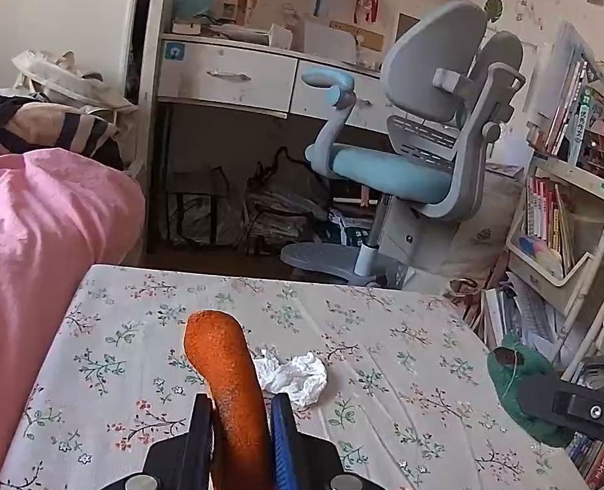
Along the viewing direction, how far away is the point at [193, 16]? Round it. 1.2 meters
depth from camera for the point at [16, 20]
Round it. 0.9 meters
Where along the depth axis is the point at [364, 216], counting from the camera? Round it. 1.7 meters
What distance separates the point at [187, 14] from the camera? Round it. 1.2 meters
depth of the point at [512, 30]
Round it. 1.3 meters
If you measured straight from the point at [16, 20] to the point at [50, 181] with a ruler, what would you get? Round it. 0.8 meters
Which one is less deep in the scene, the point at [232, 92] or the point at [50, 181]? the point at [50, 181]
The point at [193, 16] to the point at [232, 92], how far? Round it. 0.4 meters
